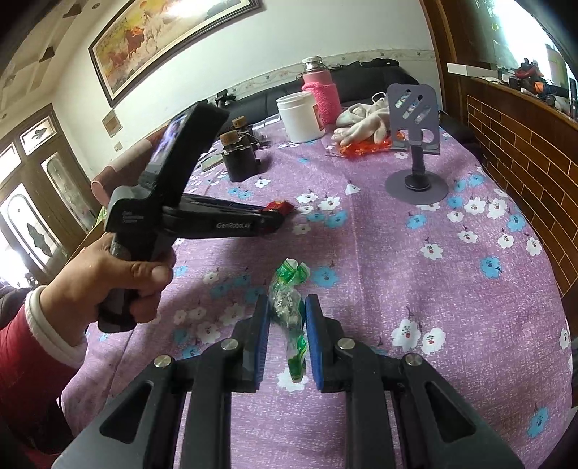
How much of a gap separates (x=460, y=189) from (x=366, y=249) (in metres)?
0.147

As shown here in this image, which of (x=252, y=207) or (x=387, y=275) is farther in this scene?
(x=252, y=207)

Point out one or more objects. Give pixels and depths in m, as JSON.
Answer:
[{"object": "red snack", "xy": [277, 206], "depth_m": 0.260}, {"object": "green snack", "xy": [289, 307], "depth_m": 0.111}]

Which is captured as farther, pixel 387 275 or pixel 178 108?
pixel 178 108

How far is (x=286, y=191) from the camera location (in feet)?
1.028

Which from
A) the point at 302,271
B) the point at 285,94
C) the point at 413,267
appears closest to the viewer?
the point at 302,271

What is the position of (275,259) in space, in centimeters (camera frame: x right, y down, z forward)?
(-1.3, 1.7, 22.3)

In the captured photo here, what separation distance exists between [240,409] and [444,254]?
0.203m

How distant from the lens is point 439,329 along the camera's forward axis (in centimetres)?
11.9

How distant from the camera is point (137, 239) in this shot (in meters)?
0.129

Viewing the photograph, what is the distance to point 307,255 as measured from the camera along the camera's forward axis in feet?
0.698

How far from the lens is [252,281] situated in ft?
0.692

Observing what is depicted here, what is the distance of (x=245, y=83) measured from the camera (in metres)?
1.398

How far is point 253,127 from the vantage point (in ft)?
1.587

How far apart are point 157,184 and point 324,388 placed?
147mm

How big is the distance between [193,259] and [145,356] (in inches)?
5.41

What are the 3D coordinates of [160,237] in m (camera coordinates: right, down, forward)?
(-0.091, -0.003, 0.141)

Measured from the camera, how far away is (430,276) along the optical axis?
15.0 centimetres
